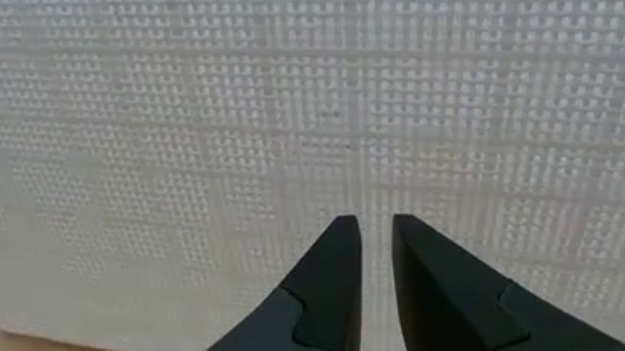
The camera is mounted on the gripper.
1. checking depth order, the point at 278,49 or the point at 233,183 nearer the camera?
the point at 278,49
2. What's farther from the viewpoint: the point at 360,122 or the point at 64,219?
the point at 64,219
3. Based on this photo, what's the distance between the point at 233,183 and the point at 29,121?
approximately 3.1 in
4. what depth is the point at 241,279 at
approximately 8.6 in
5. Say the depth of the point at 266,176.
approximately 7.2 in
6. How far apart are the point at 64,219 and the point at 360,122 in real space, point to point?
approximately 5.3 in
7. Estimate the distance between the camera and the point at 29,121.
approximately 7.6 in
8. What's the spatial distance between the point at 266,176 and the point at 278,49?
approximately 1.8 in
